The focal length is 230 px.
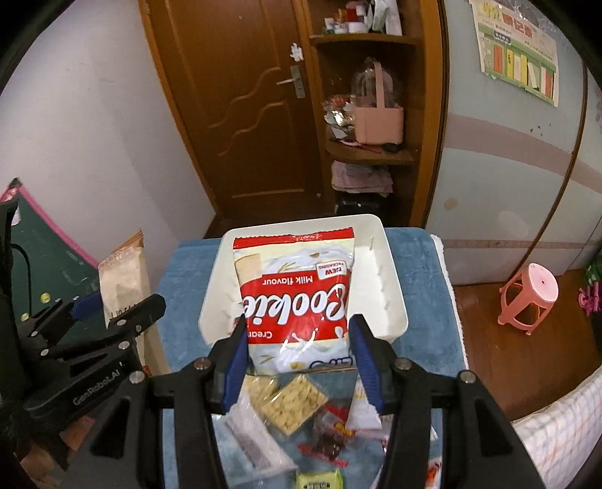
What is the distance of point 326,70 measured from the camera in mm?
858

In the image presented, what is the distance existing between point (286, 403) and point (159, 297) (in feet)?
0.77

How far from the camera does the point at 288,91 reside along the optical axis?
988 mm

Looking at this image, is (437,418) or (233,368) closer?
(233,368)

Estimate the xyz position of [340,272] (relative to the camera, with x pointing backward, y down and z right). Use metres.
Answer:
(-0.108, 0.007, 0.018)

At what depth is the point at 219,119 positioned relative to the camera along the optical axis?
1.14 meters

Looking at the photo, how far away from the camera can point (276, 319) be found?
10.2 centimetres

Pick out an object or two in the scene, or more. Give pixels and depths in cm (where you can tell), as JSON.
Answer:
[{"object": "red-brown sweet pack", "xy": [330, 440], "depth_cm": 24.5}, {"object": "blue cloth", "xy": [425, 259], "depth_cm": 44.1}, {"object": "green packet", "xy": [320, 481]}, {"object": "pink stool", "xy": [528, 297]}, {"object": "brown bag", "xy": [122, 278], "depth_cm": 14.5}, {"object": "clear packet", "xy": [248, 440]}]

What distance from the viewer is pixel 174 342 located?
0.41 meters

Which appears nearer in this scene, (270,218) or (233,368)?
(233,368)

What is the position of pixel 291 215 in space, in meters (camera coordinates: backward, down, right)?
(-1.675, -0.312, -0.073)

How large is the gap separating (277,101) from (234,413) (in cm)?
132.5

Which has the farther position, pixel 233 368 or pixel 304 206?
pixel 304 206

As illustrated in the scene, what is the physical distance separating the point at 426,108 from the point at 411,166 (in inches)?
9.45

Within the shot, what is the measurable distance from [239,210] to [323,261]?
1689 mm

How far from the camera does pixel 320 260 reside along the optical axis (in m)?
0.11

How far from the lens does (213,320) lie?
0.37 metres

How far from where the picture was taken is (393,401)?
0.190 ft
